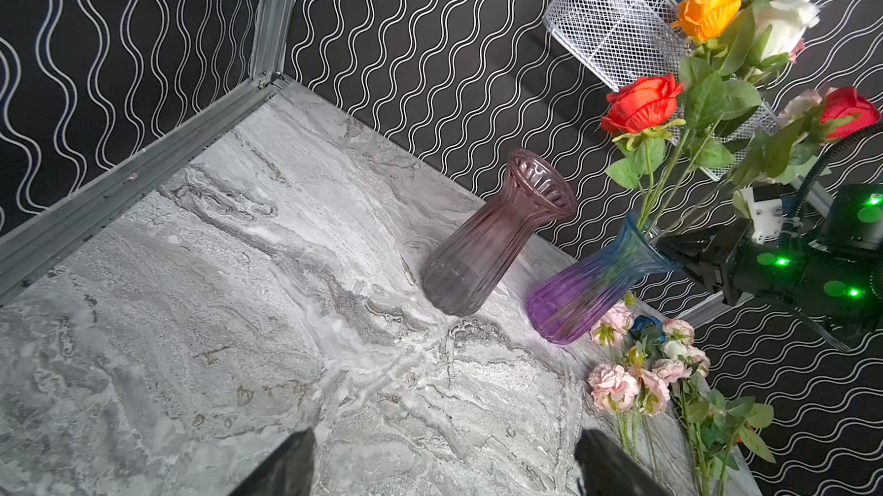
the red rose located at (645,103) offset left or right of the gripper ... 21.9 centimeters to the right
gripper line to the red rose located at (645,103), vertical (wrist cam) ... 7.6 centimeters up
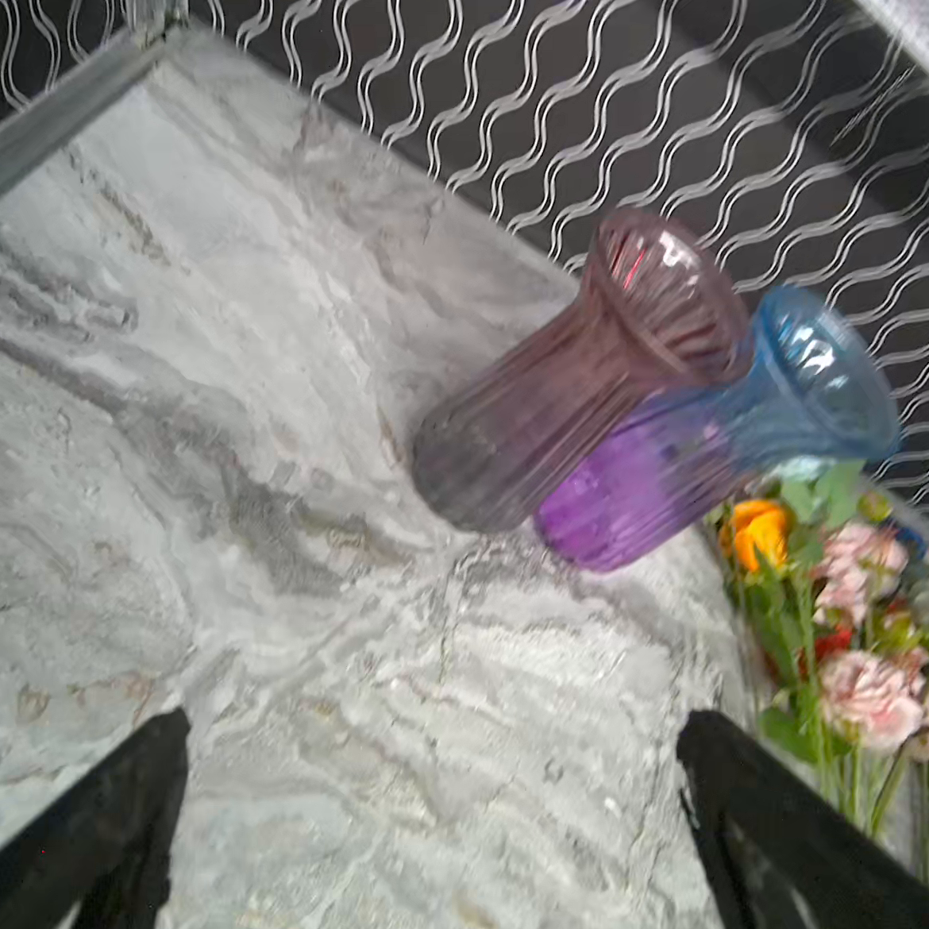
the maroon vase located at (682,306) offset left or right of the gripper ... 12.7 centimeters to the right
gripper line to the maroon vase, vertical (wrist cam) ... 2.5 centimeters up
